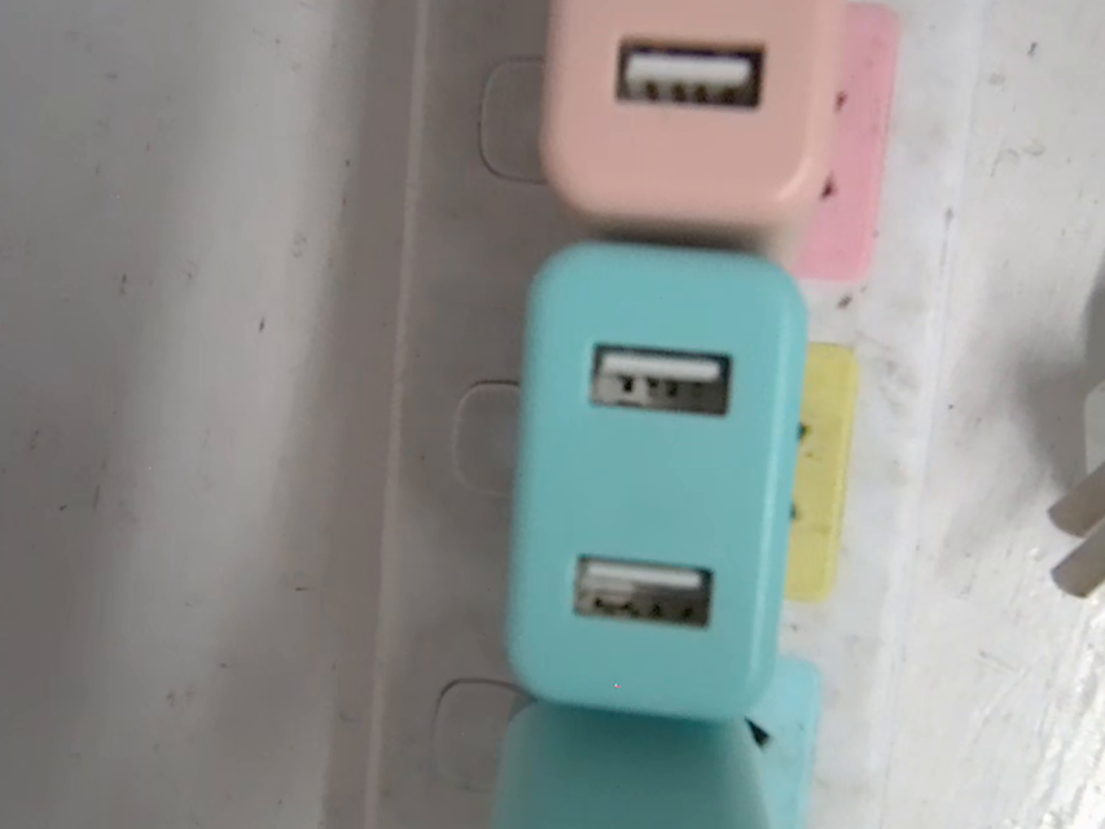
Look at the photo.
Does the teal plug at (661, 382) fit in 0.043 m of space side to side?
Yes

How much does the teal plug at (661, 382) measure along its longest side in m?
I make the teal plug at (661, 382) about 0.04 m.

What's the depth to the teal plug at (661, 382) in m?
It's roughly 0.08 m from the lens.

